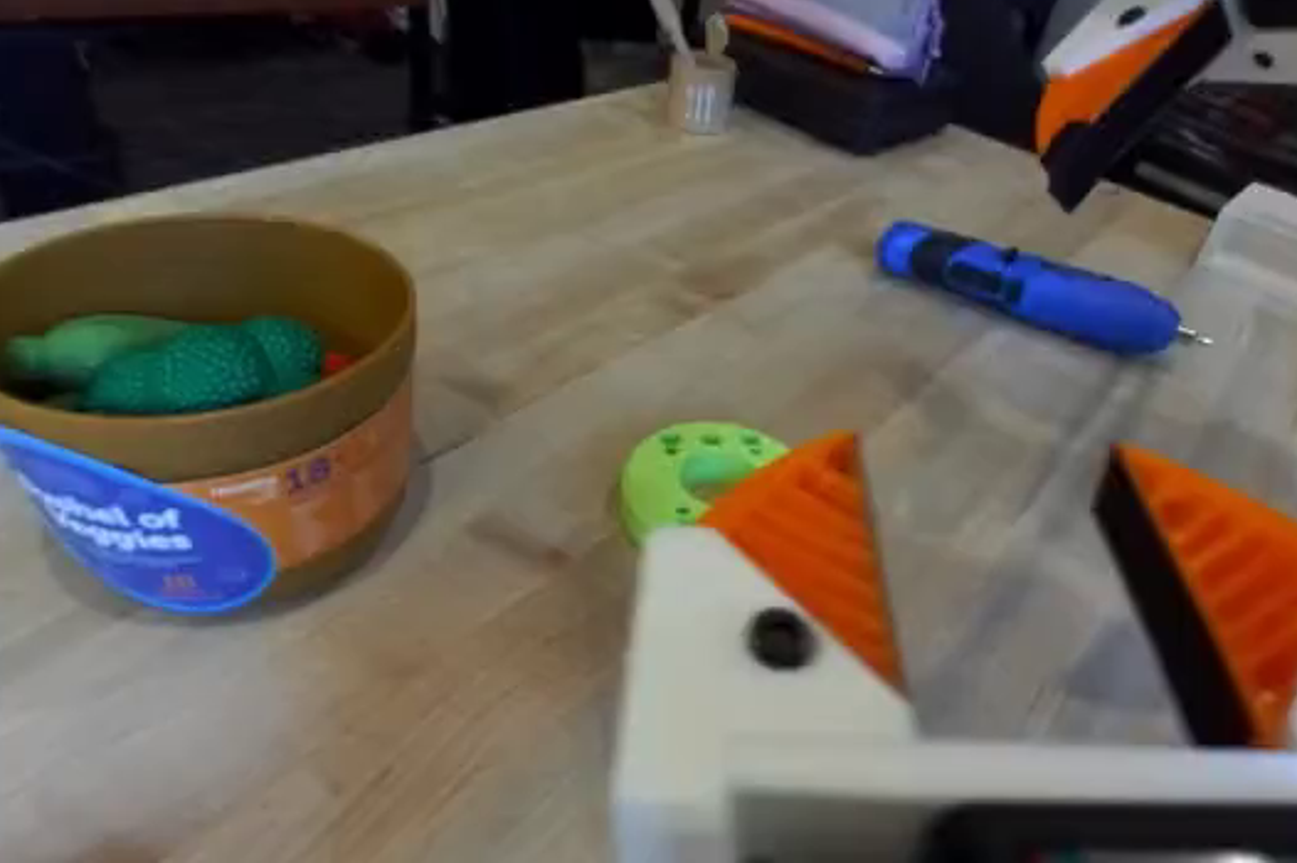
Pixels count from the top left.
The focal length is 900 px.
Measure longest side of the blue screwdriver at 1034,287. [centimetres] 21.2 centimetres
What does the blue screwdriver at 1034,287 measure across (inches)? 1.9 inches
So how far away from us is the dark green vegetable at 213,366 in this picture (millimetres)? 284 millimetres
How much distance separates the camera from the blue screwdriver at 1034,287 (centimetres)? 60.6 centimetres
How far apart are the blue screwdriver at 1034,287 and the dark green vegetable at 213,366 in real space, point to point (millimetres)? 485 millimetres
